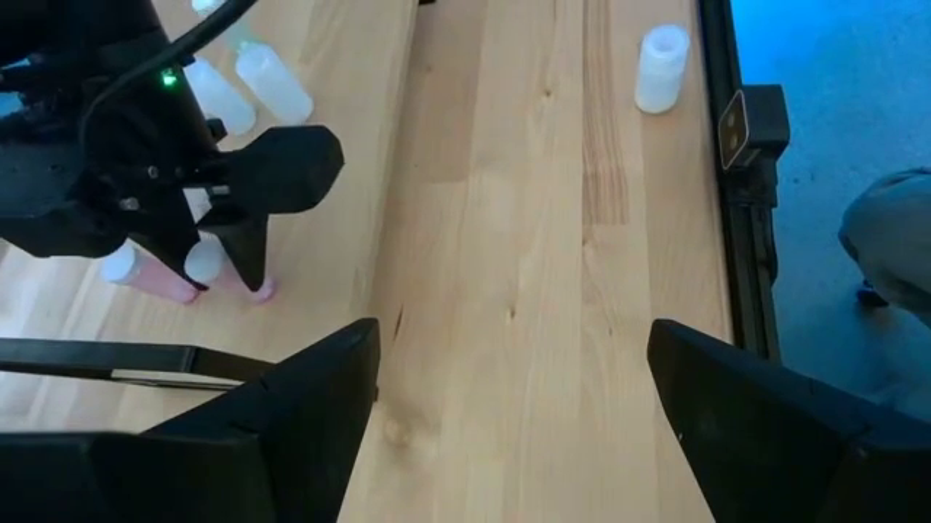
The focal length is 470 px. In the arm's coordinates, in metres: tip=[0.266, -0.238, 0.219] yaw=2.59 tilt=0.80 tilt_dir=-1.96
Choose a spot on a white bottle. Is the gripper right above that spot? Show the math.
White bottle: at (664, 48)
Going straight down, the gripper lands at: (543, 438)
Error right in the picture ≈ 0.105 m
Error up in the picture ≈ 0.250 m
Picture right, in the arm's axes = (cos(yaw), sin(yaw)) = (cos(2.59), sin(2.59)) = (-0.852, 0.524)
Picture up, in the arm's axes = (-sin(yaw), cos(yaw)) = (-0.524, -0.852)
Move = error right * picture right + error up * picture up = 0.105 * (-0.852, 0.524) + 0.250 * (-0.524, -0.852) = (-0.220, -0.158) m
Target = tip + move = (0.266, -0.238) + (-0.220, -0.158) = (0.046, -0.396) m
Distance to move = sqrt((-0.220)^2 + (-0.158)^2) = 0.271 m
Lined up (within 0.02 m)? 0.271 >= 0.02, so no
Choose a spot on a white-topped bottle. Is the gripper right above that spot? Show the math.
White-topped bottle: at (208, 268)
Going straight down, the gripper lands at: (543, 438)
Error right in the picture ≈ -0.196 m
Error up in the picture ≈ 0.095 m
Picture right, in the arm's axes = (cos(yaw), sin(yaw)) = (cos(2.59), sin(2.59)) = (-0.852, 0.524)
Picture up, in the arm's axes = (-sin(yaw), cos(yaw)) = (-0.524, -0.852)
Move = error right * picture right + error up * picture up = -0.196 * (-0.852, 0.524) + 0.095 * (-0.524, -0.852) = (0.117, -0.184) m
Target = tip + move = (0.266, -0.238) + (0.117, -0.184) = (0.383, -0.422) m
Distance to move = sqrt(0.117^2 + (-0.184)^2) = 0.218 m
Lined up (within 0.02 m)? 0.218 >= 0.02, so no
